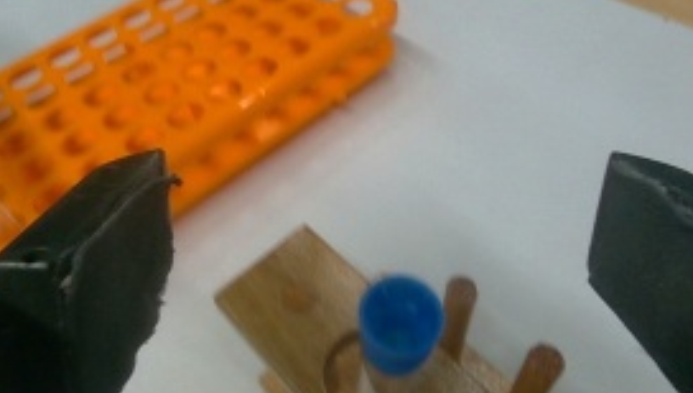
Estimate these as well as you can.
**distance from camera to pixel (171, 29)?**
295 millimeters.

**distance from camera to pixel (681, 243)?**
76 millimeters.

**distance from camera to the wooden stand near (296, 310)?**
153 millimeters.

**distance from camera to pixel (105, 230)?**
70 millimeters.

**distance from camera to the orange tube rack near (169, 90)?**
272 millimeters.

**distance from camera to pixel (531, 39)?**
342 millimeters.

